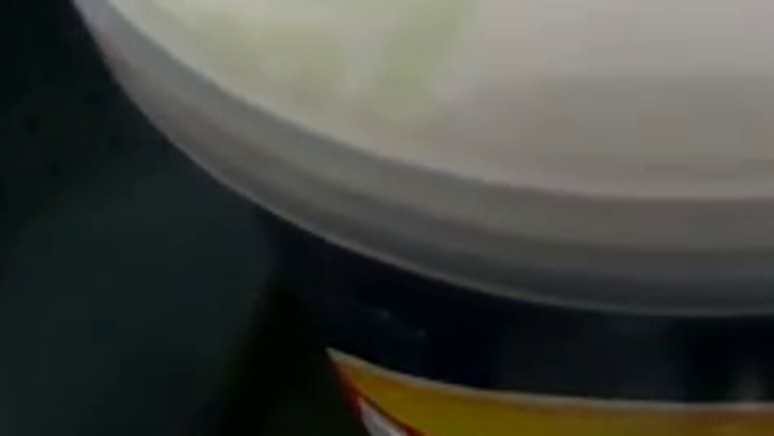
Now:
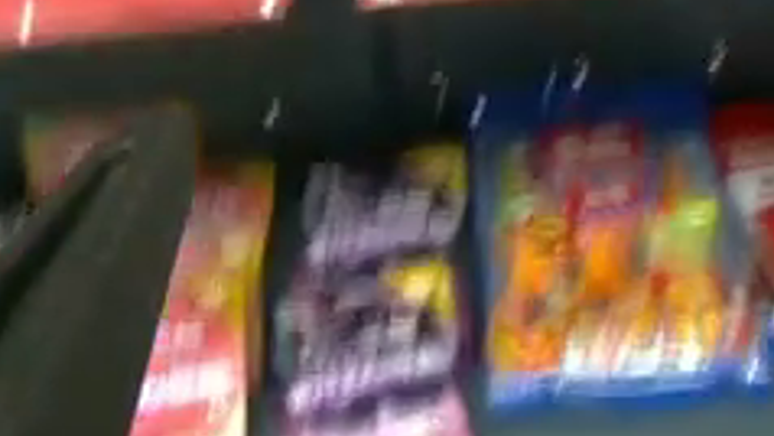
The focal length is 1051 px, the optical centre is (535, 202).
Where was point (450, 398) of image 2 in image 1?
out of view
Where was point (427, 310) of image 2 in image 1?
out of view
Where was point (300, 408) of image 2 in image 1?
out of view
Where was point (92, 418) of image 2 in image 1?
on the gripper
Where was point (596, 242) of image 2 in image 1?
out of view
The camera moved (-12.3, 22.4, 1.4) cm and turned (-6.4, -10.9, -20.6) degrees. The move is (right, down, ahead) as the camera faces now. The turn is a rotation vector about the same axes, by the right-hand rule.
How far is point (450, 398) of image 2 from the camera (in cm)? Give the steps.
Same point in image 1: out of view, so can't triangulate
Estimated depth ≈ 59.7 cm
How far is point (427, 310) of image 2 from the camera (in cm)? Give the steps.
Same point in image 1: out of view, so can't triangulate
Estimated depth ≈ 63.4 cm
